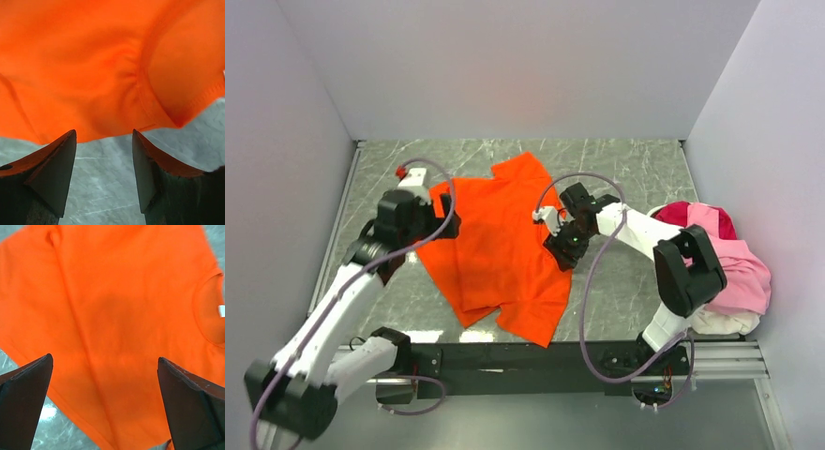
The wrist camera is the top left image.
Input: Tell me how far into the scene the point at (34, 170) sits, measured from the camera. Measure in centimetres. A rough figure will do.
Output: 7 centimetres
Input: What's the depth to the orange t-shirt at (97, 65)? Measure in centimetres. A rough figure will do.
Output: 15 centimetres
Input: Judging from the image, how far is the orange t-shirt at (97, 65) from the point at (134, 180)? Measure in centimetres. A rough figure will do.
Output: 14 centimetres
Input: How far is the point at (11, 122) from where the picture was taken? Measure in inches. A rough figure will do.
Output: 8 inches
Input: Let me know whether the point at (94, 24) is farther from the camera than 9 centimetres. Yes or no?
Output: yes
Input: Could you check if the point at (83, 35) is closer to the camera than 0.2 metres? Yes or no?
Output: yes
